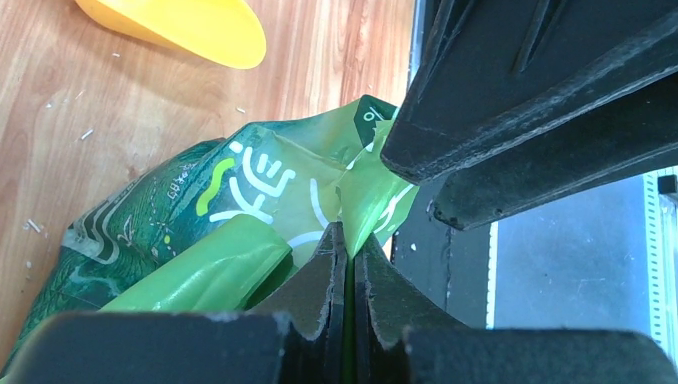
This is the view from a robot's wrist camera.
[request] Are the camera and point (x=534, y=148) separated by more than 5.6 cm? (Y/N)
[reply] Y
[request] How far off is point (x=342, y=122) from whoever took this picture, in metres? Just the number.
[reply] 0.154
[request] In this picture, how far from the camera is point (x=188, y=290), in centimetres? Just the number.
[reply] 11.8
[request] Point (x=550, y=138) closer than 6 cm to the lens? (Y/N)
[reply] N
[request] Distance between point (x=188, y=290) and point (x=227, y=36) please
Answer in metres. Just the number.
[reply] 0.195
